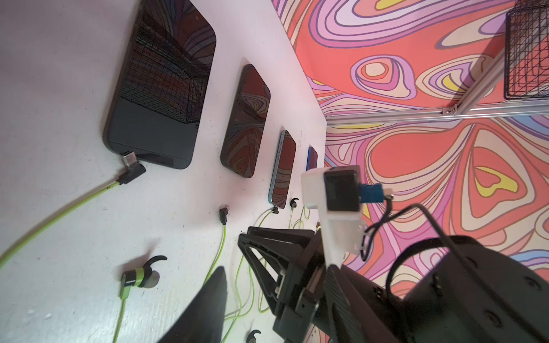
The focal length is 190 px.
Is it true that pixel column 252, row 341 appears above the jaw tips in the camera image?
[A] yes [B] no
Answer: B
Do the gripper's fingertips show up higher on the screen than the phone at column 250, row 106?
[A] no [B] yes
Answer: A
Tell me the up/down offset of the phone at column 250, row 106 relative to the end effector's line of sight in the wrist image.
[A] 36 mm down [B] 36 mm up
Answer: B
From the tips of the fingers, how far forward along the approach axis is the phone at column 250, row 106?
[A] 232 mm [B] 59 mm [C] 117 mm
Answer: A
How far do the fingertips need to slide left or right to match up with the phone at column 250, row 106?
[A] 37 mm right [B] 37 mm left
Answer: B
